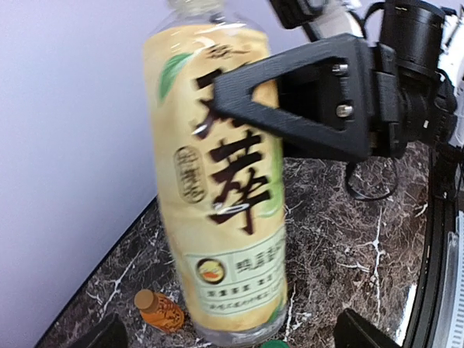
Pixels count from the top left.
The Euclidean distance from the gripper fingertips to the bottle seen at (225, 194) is 5.5 centimetres.
